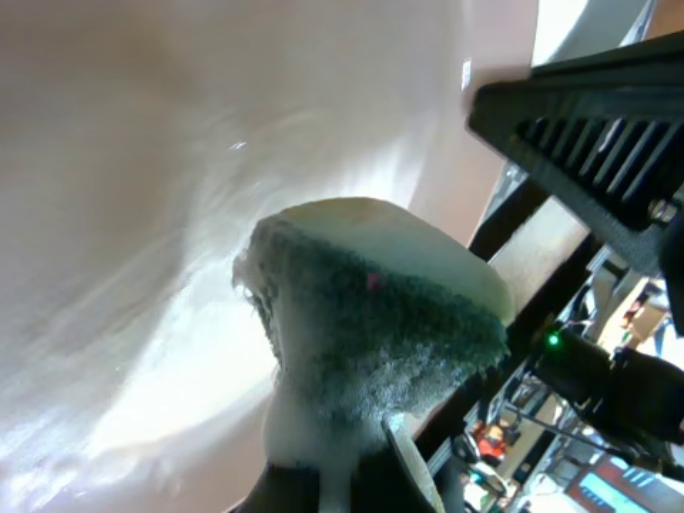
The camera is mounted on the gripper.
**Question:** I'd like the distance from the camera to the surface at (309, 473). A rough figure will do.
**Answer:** 7 cm

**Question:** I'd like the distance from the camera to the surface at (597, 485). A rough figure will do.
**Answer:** 223 cm

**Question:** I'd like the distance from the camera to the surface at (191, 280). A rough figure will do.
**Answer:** 14 cm

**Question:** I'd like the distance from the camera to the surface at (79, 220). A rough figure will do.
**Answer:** 10 cm

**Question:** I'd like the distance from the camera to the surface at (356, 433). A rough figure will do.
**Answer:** 7 cm

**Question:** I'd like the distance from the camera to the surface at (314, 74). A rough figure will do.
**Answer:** 13 cm

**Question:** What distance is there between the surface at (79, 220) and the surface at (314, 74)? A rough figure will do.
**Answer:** 7 cm

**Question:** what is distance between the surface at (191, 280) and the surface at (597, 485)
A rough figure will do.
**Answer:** 269 cm

